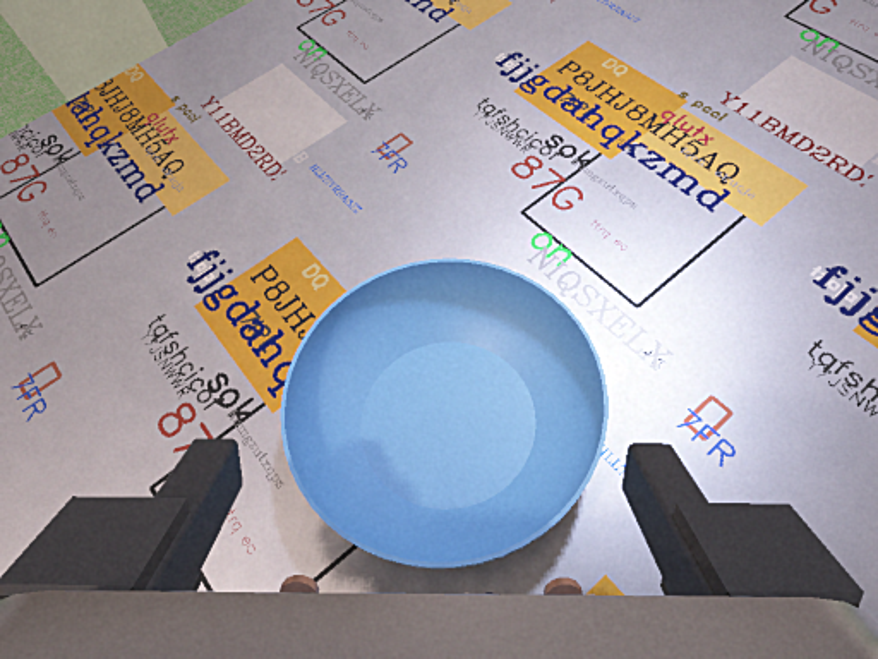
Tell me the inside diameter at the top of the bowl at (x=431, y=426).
About 8.5 centimeters.
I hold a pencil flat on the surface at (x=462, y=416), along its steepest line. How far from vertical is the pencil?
About 90°.
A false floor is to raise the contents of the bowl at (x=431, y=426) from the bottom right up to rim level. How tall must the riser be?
About 2.1 centimeters.
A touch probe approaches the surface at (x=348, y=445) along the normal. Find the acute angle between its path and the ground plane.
About 62°.
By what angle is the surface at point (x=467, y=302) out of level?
About 43°.
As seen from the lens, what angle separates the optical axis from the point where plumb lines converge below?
About 29°.
